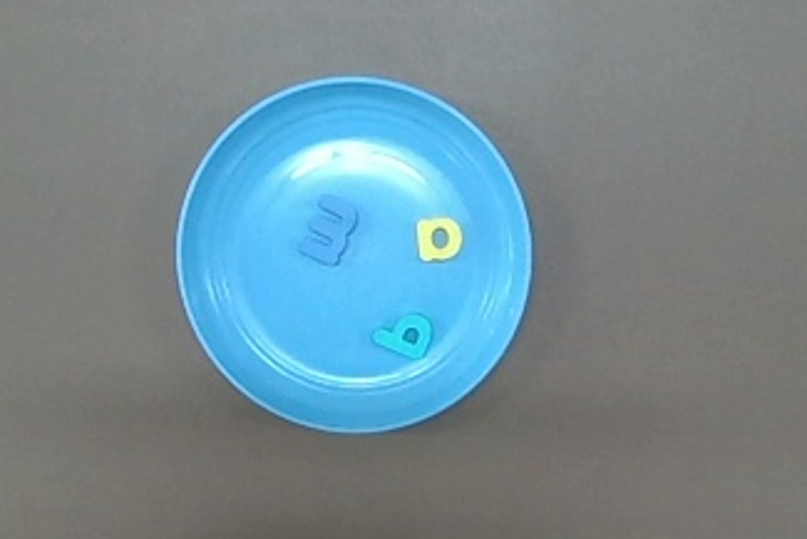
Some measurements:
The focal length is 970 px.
Q: I need the width of the blue plate.
a. 20 centimetres
b. 63 centimetres
c. 11 centimetres
d. 35 centimetres
A: a
